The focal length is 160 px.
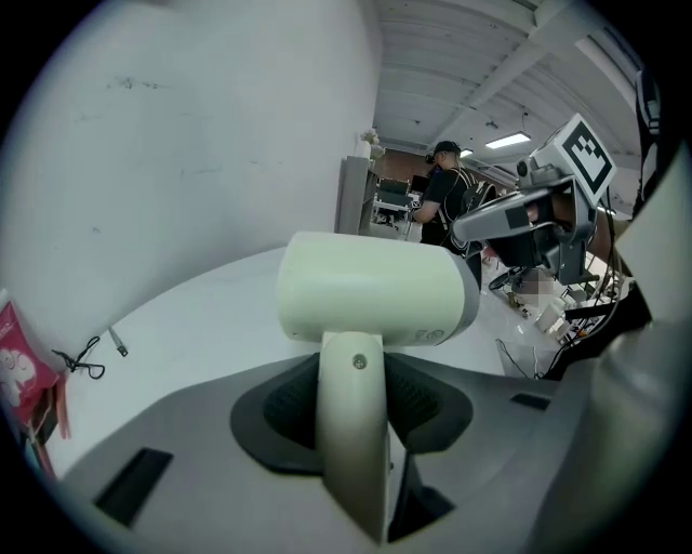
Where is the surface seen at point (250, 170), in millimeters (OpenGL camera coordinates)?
(-223, 245, -312)

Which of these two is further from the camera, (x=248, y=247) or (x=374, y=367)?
(x=248, y=247)

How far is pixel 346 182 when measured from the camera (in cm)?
92.6

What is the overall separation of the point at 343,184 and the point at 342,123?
1.182 feet

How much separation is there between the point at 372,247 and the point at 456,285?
0.199 feet

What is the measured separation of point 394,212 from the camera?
139.51 inches

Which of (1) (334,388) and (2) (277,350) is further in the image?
(2) (277,350)

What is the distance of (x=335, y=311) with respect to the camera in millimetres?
91

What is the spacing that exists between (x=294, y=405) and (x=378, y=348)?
0.06 m

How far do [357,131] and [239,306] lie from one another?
56.13 inches

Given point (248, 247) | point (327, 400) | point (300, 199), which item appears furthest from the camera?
point (300, 199)

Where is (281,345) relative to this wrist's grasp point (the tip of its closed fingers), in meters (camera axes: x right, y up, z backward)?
(-0.077, -0.023, -0.051)

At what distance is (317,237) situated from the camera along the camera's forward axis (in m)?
0.10

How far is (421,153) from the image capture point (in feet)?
12.10

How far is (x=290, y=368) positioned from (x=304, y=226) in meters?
0.65

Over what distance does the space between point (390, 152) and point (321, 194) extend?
183.95 inches

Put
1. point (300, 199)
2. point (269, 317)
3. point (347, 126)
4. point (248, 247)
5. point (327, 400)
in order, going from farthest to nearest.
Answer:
point (347, 126), point (300, 199), point (248, 247), point (269, 317), point (327, 400)

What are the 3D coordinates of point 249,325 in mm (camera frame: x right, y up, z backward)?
(-114, -60, -172)

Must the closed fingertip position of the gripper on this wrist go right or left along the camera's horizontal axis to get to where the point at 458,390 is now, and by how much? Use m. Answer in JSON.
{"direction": "right", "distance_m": 0.040}

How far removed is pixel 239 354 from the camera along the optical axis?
0.462 feet

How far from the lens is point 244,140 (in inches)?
10.34

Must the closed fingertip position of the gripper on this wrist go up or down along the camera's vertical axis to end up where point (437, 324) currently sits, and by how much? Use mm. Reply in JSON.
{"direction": "up", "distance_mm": 21}

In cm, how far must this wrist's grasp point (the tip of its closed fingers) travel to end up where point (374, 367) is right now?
2.6

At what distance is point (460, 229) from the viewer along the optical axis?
0.14 m

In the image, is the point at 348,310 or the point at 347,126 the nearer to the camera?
the point at 348,310

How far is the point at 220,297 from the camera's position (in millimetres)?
196

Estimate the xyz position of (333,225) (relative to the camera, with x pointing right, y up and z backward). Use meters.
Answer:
(-0.079, 0.317, -1.023)
